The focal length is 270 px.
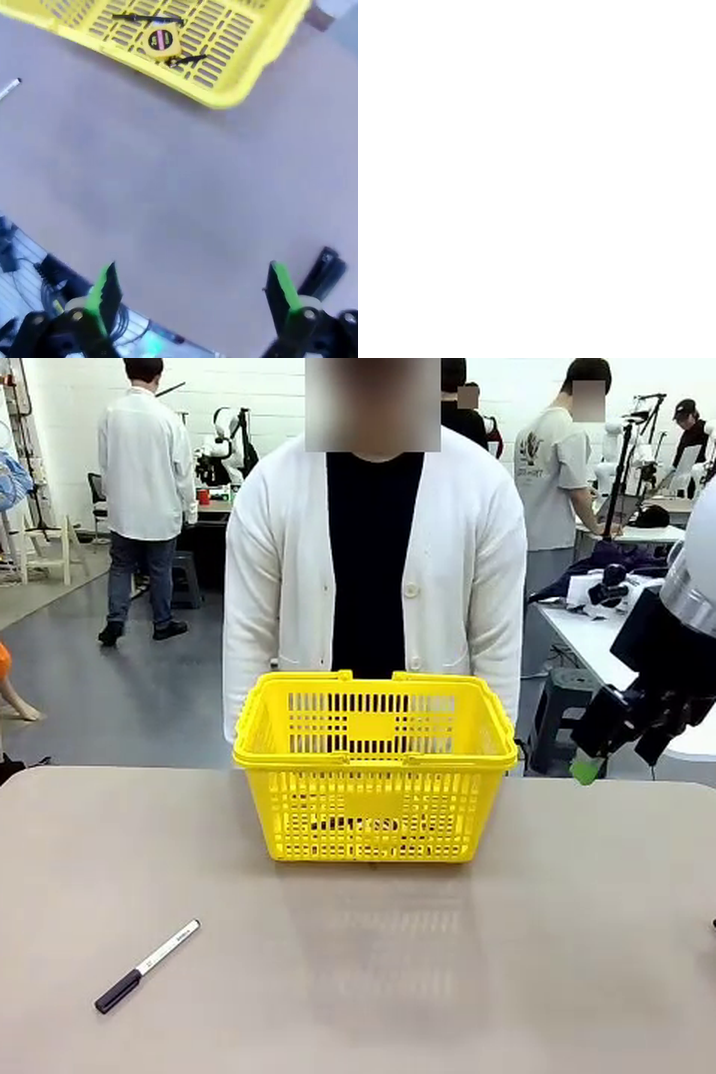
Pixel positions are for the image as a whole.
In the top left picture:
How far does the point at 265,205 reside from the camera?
407 millimetres

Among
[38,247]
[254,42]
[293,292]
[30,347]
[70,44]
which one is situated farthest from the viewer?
[38,247]

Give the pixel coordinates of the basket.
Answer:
(232,91)

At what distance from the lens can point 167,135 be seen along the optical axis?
416 mm

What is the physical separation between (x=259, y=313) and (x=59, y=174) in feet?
1.38

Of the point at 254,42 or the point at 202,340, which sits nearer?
the point at 254,42

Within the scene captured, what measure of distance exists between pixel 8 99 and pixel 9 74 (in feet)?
0.18

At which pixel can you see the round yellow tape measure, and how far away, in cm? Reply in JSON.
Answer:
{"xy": [161, 42], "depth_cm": 38.3}

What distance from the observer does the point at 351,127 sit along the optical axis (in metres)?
0.39

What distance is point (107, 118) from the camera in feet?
1.39

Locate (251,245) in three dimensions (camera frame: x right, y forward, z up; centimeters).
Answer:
(11.6, 41.2, -10.5)

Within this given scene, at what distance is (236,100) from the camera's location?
0.712 ft

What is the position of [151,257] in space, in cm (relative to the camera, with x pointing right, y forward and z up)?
(-4.5, 42.8, -12.8)

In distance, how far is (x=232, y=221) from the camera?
0.41 meters

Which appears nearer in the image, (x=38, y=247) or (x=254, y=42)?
(x=254, y=42)

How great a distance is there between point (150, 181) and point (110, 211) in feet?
0.28

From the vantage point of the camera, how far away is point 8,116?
44.4 centimetres

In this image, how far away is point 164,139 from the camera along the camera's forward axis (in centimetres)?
41.7

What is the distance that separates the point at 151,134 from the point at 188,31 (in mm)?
184

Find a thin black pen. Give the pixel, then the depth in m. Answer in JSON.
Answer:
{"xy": [147, 18], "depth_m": 0.394}
